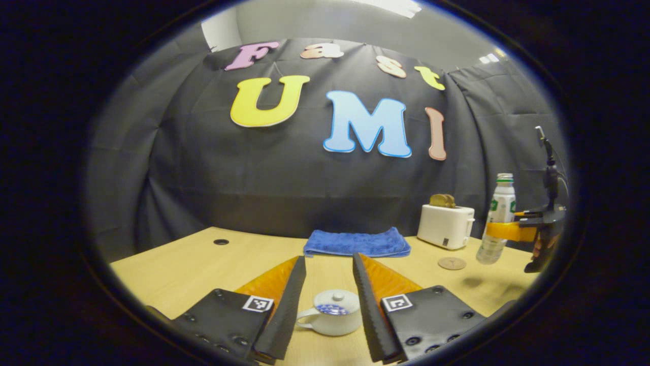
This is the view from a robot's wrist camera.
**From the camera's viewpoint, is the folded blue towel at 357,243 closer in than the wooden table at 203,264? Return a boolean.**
false

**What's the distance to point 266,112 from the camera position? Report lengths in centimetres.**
Maybe 57.6 centimetres.

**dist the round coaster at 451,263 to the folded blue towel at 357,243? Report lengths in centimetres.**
It's about 33.0 centimetres.

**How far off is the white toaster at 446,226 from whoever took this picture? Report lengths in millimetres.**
441 millimetres.

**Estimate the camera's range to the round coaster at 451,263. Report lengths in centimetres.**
Roughly 31.9 centimetres.

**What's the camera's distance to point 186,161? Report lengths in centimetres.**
Roughly 53.0 centimetres.

